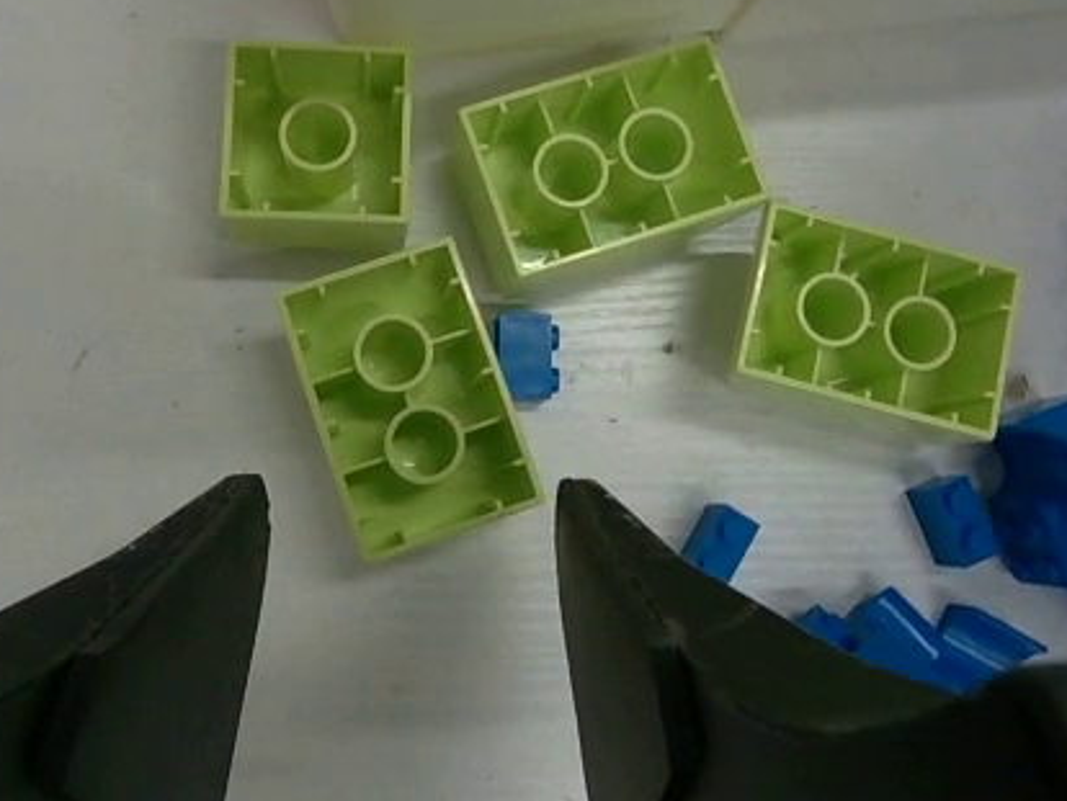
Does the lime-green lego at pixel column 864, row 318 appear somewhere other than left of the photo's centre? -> Yes
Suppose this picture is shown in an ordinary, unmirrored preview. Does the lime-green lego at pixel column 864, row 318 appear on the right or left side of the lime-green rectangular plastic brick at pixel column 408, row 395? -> Right
